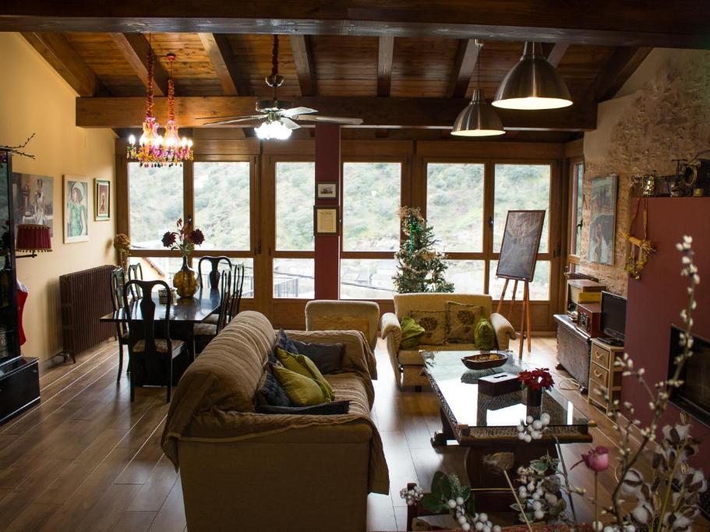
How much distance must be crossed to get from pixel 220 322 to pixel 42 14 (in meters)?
3.26

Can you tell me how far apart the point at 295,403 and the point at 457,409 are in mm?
1004

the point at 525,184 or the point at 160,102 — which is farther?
the point at 525,184

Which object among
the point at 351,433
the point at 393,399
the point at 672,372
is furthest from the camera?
the point at 393,399

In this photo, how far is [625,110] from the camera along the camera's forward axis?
635 centimetres

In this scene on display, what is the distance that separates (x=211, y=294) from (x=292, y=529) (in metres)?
4.06

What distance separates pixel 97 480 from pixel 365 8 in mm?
3350

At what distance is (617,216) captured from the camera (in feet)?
21.3

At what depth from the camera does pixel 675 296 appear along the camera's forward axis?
4305 mm

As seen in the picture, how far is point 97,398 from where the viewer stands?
5619mm

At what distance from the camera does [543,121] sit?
717 centimetres

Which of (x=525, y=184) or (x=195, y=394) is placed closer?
(x=195, y=394)

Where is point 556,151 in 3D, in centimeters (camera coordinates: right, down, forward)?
(274, -156, 846)

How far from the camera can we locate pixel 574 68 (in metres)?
6.78

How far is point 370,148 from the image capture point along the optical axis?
844 cm

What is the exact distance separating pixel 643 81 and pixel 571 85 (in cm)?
110

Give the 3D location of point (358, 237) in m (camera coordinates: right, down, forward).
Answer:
(0.05, -0.39, 8.62)

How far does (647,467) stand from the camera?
4.19 metres

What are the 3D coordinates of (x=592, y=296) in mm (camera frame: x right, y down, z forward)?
(2392, 306, 6256)

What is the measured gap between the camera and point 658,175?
5.50 meters

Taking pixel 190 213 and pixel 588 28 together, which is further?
pixel 190 213

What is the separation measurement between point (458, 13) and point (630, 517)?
10.2 feet

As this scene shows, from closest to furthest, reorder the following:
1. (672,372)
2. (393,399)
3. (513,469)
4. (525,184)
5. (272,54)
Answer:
(513,469)
(672,372)
(393,399)
(272,54)
(525,184)
